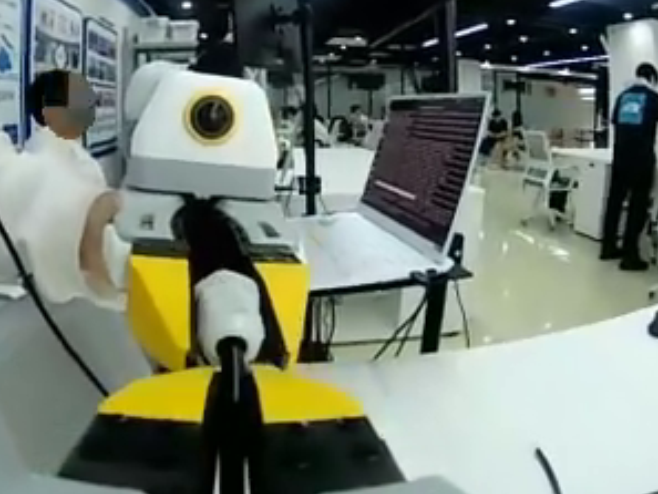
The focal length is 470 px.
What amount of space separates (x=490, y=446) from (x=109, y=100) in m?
3.896

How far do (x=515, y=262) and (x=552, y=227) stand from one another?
3.981ft

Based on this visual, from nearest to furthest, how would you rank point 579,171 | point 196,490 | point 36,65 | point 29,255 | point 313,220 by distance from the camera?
point 196,490, point 29,255, point 313,220, point 36,65, point 579,171

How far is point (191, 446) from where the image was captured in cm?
7.8

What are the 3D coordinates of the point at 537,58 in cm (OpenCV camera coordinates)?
(279.4, -224.8, 526.3)

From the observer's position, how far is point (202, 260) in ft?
0.708

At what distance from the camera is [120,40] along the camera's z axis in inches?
143.47

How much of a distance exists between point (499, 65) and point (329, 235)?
5.451 m

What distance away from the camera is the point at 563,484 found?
41.3 centimetres

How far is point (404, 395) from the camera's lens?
604 millimetres

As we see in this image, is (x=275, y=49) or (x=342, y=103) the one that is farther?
(x=342, y=103)

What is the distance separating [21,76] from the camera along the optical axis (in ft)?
6.610

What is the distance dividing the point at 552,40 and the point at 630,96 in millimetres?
2760

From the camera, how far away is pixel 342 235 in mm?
800

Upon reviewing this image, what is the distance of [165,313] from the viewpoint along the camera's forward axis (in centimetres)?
13.7

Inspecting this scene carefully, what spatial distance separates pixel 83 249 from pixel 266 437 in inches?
10.35

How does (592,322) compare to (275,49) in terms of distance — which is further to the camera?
(592,322)

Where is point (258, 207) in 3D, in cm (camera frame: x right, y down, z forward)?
(-3.7, -2.1, 24.2)

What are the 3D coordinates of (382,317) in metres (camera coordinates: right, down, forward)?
(0.269, 0.354, 2.301)

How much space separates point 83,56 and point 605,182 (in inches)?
172.52

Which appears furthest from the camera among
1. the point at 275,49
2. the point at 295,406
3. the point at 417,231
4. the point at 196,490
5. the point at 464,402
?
the point at 275,49

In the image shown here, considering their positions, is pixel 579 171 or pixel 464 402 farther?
pixel 579 171

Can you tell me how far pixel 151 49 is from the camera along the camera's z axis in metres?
3.874
